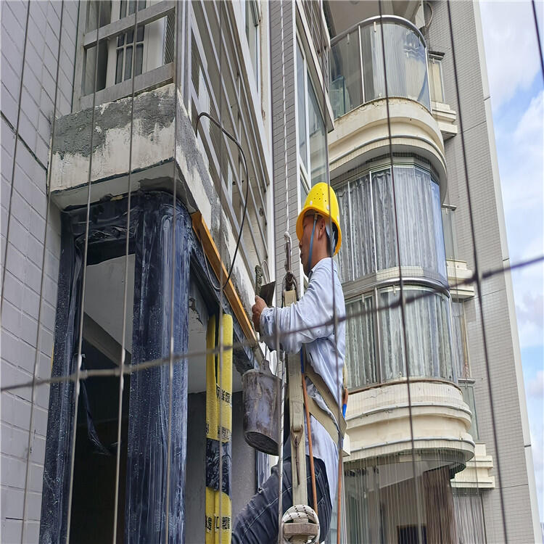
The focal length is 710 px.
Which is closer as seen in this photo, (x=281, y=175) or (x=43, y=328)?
(x=43, y=328)

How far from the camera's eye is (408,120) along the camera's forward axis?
13.5 meters

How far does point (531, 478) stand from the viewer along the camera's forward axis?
42.6ft

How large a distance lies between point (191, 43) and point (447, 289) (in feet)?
9.76

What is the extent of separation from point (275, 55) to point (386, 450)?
6264 mm

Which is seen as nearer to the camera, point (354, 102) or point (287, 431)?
point (287, 431)

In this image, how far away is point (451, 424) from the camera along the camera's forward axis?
11492 mm

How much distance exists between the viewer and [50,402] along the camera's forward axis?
339 cm

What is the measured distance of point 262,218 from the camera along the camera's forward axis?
7.84 m

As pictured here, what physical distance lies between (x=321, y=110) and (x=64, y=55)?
8005 mm

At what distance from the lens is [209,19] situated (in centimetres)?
564

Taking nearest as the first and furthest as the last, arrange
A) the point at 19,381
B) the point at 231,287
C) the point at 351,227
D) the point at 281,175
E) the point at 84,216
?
the point at 19,381
the point at 84,216
the point at 231,287
the point at 281,175
the point at 351,227

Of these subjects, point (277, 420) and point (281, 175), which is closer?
point (277, 420)

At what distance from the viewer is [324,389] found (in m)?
3.17

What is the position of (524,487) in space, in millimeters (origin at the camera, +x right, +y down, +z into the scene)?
(4731, 4025, 13219)

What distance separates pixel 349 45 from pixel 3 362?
12498 millimetres

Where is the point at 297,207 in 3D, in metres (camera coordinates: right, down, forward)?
(0.29, -0.74, 8.05)

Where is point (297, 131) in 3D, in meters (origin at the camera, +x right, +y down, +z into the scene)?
(0.31, -1.75, 8.82)

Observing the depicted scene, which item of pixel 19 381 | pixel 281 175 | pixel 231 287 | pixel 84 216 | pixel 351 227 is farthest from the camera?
pixel 351 227

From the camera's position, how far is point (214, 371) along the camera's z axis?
426cm

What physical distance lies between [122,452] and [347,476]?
7.33 meters

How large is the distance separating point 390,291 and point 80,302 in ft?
30.5

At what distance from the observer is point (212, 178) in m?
5.19
